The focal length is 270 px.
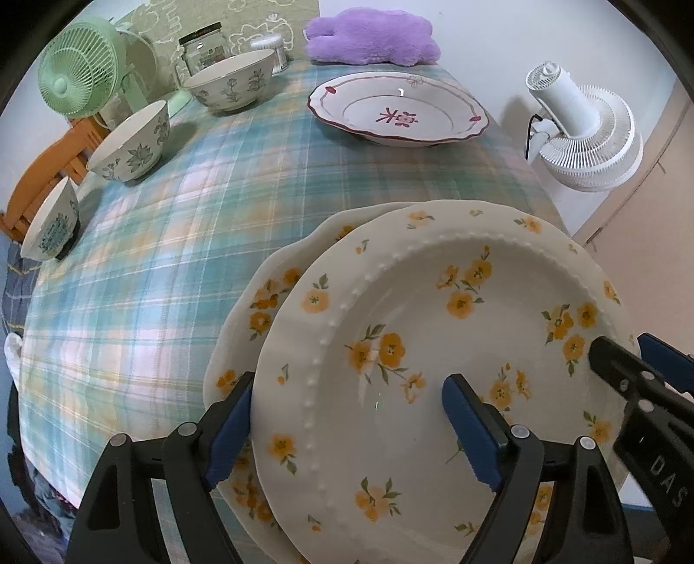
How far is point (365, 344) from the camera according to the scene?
113 mm

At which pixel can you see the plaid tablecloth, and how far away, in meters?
[172,260], 0.176 meters

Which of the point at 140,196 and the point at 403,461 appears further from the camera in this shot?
the point at 140,196

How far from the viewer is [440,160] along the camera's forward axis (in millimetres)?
202

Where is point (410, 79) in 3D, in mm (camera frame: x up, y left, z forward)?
(265, -72, 229)

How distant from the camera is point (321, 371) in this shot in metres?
0.097

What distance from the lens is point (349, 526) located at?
0.080 metres

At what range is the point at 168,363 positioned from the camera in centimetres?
14.4

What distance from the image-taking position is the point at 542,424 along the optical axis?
4.10 inches

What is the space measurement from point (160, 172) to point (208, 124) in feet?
0.316

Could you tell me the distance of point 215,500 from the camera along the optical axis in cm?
11.1

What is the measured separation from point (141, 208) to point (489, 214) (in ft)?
1.018

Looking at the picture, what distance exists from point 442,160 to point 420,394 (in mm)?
195

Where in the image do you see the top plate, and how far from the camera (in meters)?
(433, 368), 0.117 meters

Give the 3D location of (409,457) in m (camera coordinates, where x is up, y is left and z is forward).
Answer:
(-0.071, -0.027, 0.106)

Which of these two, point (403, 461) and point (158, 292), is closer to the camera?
point (403, 461)

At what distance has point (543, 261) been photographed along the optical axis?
0.108 metres

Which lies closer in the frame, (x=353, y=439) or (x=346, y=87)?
(x=353, y=439)

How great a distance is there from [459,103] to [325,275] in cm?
26.3

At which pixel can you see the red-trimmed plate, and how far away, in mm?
(398, 111), 230 mm
